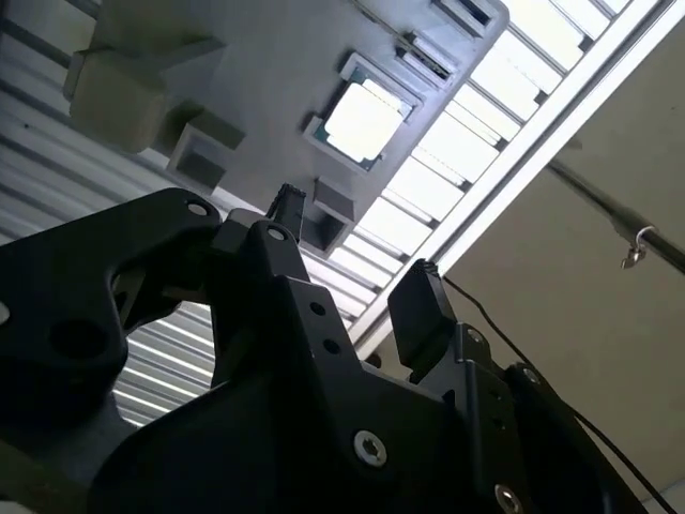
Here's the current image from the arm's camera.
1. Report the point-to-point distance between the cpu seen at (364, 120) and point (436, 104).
5.2 cm
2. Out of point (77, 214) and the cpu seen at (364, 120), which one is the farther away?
Point (77, 214)
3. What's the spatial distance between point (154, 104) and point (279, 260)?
10.1 cm
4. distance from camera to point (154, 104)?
15.9 cm
